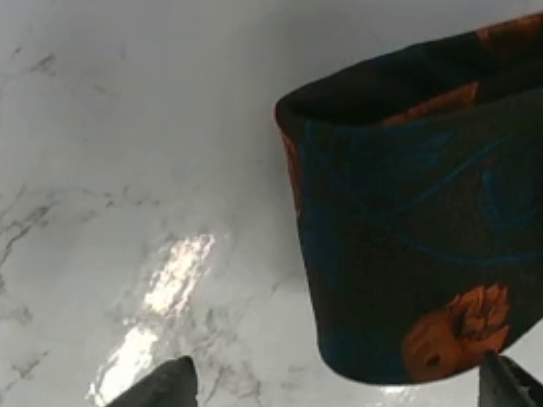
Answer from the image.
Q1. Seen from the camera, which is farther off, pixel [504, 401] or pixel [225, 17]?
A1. pixel [225, 17]

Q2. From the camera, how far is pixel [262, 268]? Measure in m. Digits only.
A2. 0.182

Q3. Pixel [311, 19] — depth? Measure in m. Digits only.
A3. 0.165

